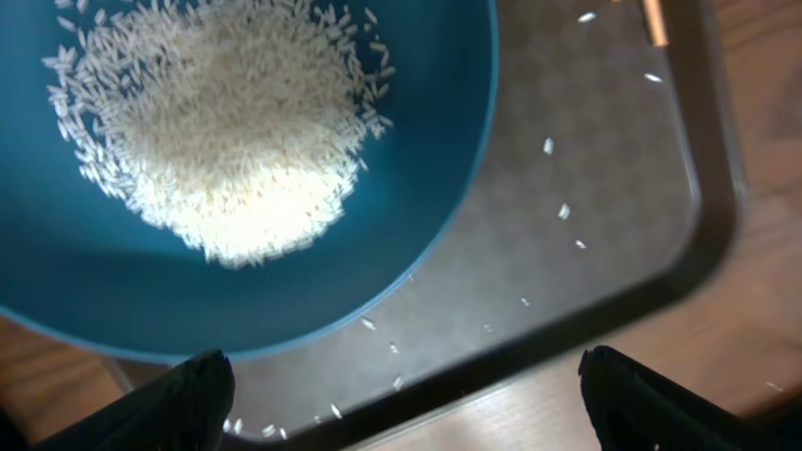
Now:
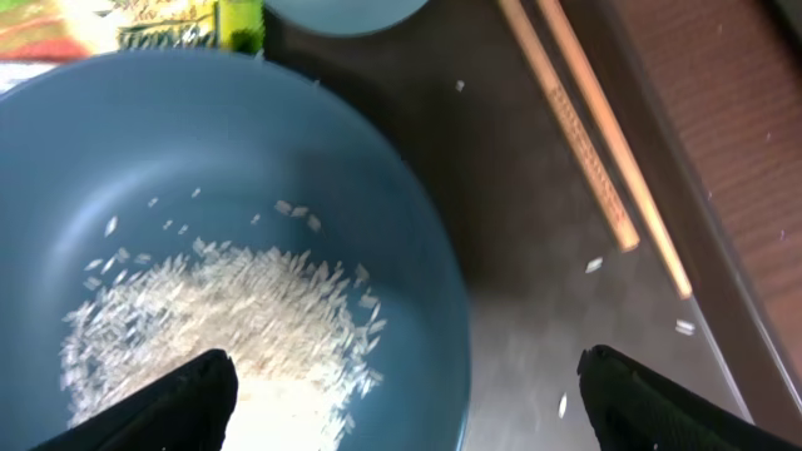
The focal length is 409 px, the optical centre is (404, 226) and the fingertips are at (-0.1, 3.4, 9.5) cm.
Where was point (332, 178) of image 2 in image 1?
out of view
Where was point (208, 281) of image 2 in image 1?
[206, 22]
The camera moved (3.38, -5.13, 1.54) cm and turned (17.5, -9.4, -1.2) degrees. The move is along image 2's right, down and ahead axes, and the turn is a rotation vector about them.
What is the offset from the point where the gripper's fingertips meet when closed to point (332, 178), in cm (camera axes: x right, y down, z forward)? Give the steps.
In image 1: out of view, so can't triangulate
Depth ≈ 16.7 cm
Right of the camera = (x − centre x) × depth / focal length = (332 − 404) × 16.7 / 409 = -2.9 cm
Down from the camera = (y − centre y) × depth / focal length = (178 − 226) × 16.7 / 409 = -2.0 cm
From the fingertips = (right, down, depth) − fingertips = (-2.9, -2.0, 16.7) − (-0.1, 3.4, 9.5) = (-2.8, -5.4, 7.2) cm
Is that point where the fingertips would close? no
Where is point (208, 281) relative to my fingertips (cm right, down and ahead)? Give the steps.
In image 1: (206, 22)
Lens distortion: small
Corrected for the turn = (206, 22) rotated by (-17.5, 9.4, 1.2) degrees = (300, 166)
Shift in y = 166 − 281 = -115 px
Pixels from centre = 166 − 226 = -60 px
Depth = (focal length × move down − pixels from centre × move ahead) / shift = (409 × (-5.13) − (-60) × 1.54) / (-115) = (-2098.17 − (-92.4)) / (-115) = -2005.77 / (-115) = 17.4 cm
Right of the camera = (x − centre x) × depth / focal length = (208 − 404) × 17.4 / 409 = -8.3 cm
Down from the camera = (y − centre y) × depth / focal length = (281 − 226) × 17.4 / 409 = 2.3 cm
From the fingertips = (right, down, depth) − fingertips = (-8.3, 2.3, 17.4) − (-0.1, 3.4, 9.5) = (-8.2, -1.1, 7.9) cm
Is that point where the fingertips would close? no
